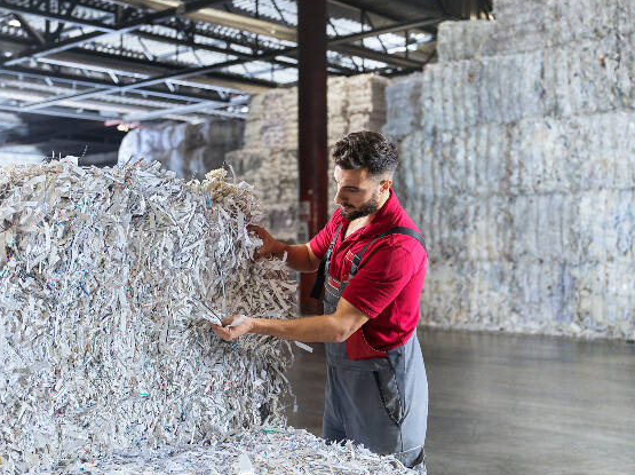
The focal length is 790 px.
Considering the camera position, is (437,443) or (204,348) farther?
(437,443)

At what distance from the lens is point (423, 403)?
295cm

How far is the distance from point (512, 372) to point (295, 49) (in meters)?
9.13

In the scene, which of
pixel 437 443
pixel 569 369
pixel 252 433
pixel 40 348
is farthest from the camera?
pixel 569 369

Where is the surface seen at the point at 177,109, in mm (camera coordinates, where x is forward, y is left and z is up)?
(20212, 3557, 3265)

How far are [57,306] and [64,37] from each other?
15153 millimetres

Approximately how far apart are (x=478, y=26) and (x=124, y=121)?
12795mm

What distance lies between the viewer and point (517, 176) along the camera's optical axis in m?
10.8

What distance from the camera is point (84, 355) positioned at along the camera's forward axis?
2.33 m

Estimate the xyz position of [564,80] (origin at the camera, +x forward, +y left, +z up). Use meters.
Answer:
(10.23, -3.16, 2.01)

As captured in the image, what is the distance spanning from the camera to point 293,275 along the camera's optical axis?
1287 centimetres

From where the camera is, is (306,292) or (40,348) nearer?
(40,348)

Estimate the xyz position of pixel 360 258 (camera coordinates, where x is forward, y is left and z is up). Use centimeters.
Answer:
(280, -15, -7)

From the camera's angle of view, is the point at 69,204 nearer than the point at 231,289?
Yes

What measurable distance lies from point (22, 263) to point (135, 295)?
40 cm

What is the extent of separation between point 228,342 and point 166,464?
54 centimetres

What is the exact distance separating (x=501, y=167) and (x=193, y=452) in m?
9.16

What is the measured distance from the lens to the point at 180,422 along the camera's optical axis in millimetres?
2600

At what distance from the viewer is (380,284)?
2.67 metres

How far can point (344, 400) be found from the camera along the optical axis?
117 inches

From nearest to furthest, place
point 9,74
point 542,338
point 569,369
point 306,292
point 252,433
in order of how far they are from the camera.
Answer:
point 252,433
point 569,369
point 542,338
point 306,292
point 9,74

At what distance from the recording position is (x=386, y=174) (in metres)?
2.81

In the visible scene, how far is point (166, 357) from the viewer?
2525 mm
